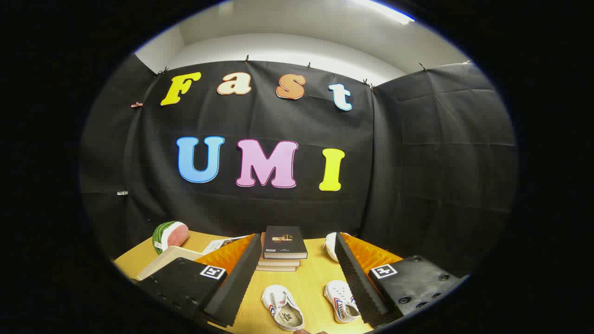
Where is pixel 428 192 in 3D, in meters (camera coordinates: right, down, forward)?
(0.809, 0.140, 0.710)

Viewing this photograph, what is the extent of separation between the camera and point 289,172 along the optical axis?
0.944m

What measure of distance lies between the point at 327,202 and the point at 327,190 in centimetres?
10.2

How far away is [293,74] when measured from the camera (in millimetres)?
914

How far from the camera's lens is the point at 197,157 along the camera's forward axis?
2.601 ft

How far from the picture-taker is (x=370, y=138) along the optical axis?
1.104m

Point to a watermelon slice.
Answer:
(170, 235)

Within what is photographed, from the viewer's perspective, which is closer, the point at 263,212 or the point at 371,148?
the point at 263,212

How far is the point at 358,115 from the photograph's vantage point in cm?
106.9

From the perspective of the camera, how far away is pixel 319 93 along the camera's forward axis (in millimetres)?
974

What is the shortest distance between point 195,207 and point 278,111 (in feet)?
2.950

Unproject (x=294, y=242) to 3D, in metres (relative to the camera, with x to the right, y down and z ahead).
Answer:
(-0.028, 0.328, 0.569)

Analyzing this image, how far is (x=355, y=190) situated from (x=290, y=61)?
129.4cm

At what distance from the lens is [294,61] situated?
3.013 ft

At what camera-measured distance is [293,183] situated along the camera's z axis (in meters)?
0.955

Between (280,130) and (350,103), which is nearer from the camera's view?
(280,130)

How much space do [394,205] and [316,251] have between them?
67.5 centimetres

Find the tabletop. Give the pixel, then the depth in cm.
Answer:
[311, 273], 48.0 cm
